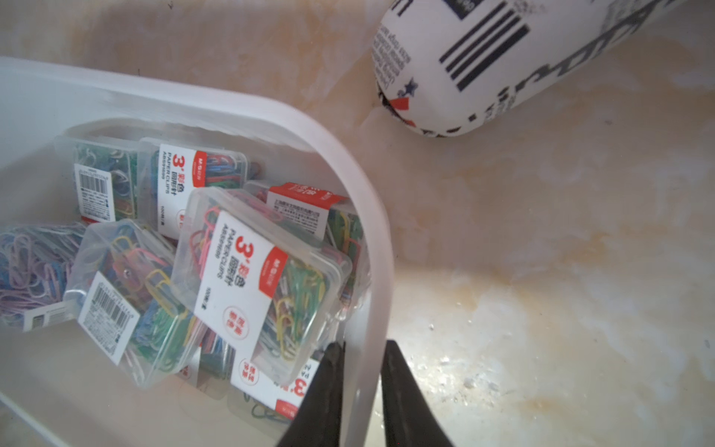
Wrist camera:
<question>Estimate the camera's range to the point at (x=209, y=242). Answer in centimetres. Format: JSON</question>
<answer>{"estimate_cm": 10.6}</answer>
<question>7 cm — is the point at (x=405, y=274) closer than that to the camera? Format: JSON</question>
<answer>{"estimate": false}</answer>
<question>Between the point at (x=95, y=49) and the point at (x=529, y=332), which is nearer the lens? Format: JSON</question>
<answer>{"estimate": "point at (x=529, y=332)"}</answer>
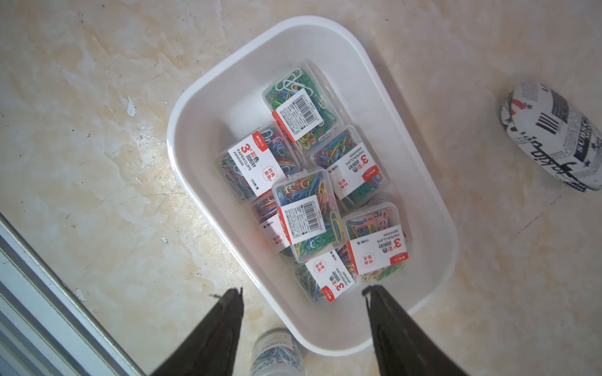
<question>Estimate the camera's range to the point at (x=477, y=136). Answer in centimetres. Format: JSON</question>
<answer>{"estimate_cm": 24.9}</answer>
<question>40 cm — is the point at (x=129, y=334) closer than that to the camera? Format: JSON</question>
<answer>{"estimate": true}</answer>
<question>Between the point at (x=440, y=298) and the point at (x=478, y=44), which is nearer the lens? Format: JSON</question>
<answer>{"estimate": "point at (x=478, y=44)"}</answer>
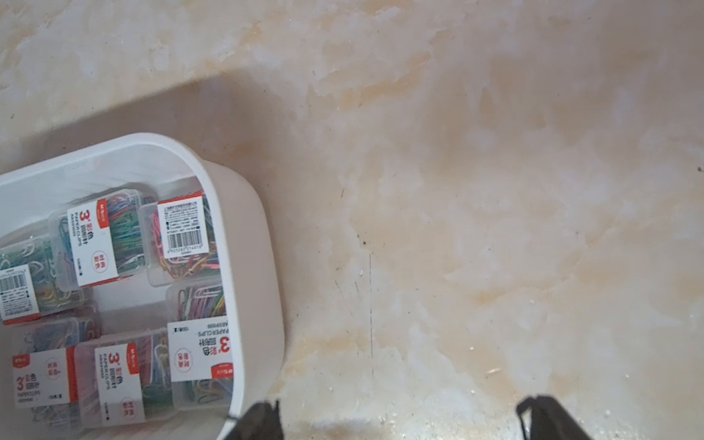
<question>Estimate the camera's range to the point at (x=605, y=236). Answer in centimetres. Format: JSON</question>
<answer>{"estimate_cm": 21.1}</answer>
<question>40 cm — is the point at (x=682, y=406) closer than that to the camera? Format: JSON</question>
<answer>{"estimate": true}</answer>
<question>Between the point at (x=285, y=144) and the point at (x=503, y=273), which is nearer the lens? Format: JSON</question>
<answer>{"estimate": "point at (x=503, y=273)"}</answer>
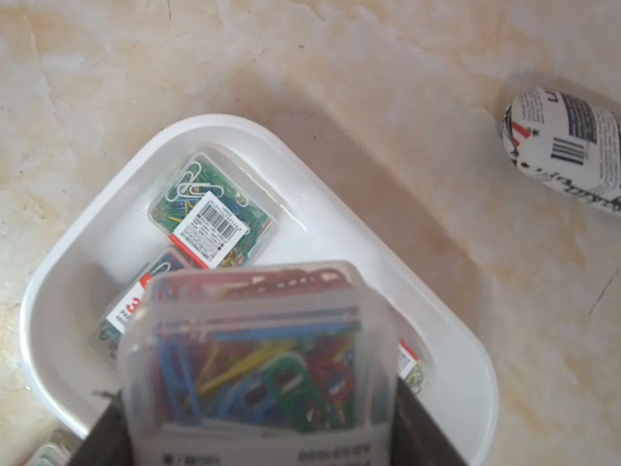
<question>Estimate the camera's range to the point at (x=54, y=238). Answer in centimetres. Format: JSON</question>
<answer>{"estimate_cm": 24.7}</answer>
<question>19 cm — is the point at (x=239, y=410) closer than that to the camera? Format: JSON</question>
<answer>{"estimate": true}</answer>
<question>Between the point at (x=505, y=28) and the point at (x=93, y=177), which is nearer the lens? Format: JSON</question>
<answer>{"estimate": "point at (x=93, y=177)"}</answer>
